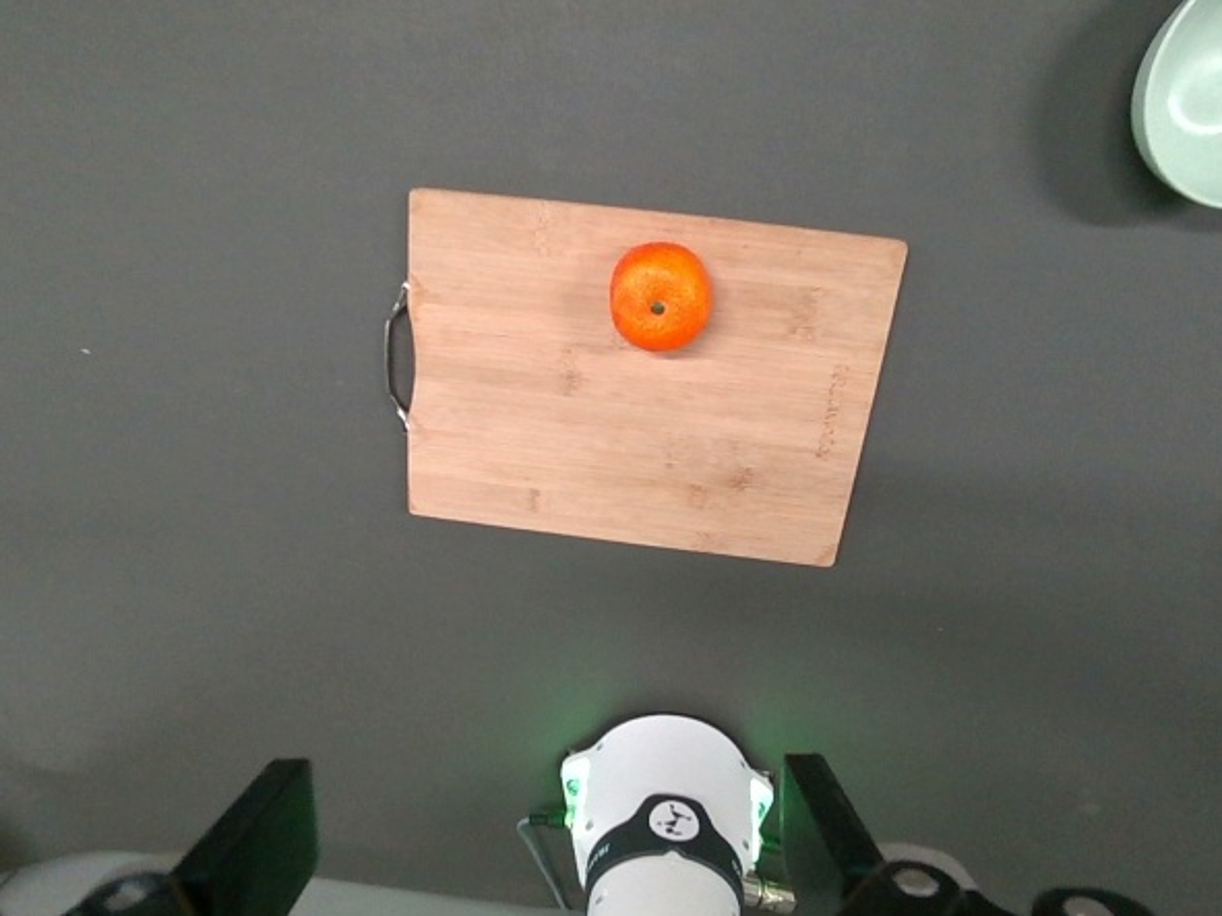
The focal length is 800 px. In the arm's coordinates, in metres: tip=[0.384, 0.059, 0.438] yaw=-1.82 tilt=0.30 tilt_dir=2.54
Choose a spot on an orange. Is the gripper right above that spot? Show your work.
Orange: at (662, 280)
Where the gripper would land: (649, 372)
Error right in the picture ≈ 0.010 m
Error up in the picture ≈ 0.069 m
Picture right, in the arm's axes = (cos(yaw), sin(yaw)) = (cos(-1.82), sin(-1.82)) = (-0.247, -0.969)
Picture up, in the arm's axes = (-sin(yaw), cos(yaw)) = (0.969, -0.247)
Move = error right * picture right + error up * picture up = 0.010 * (-0.247, -0.969) + 0.069 * (0.969, -0.247) = (0.064, -0.027) m
Target = tip + move = (0.384, 0.059) + (0.064, -0.027) = (0.448, 0.032) m
Distance to move = sqrt(0.064^2 + (-0.027)^2) = 0.069 m
Lined up (within 0.02 m)? 0.069 >= 0.02, so no
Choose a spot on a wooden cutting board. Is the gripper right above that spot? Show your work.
Wooden cutting board: at (546, 424)
Where the gripper would land: (649, 372)
Error right in the picture ≈ -0.075 m
Error up in the picture ≈ -0.039 m
Picture right, in the arm's axes = (cos(yaw), sin(yaw)) = (cos(-1.82), sin(-1.82)) = (-0.247, -0.969)
Picture up, in the arm's axes = (-sin(yaw), cos(yaw)) = (0.969, -0.247)
Move = error right * picture right + error up * picture up = -0.075 * (-0.247, -0.969) + (-0.039) * (0.969, -0.247) = (-0.019, 0.082) m
Target = tip + move = (0.384, 0.059) + (-0.019, 0.082) = (0.365, 0.141) m
Distance to move = sqrt((-0.019)^2 + 0.082^2) = 0.084 m
Lined up (within 0.02 m)? 0.084 >= 0.02, so no
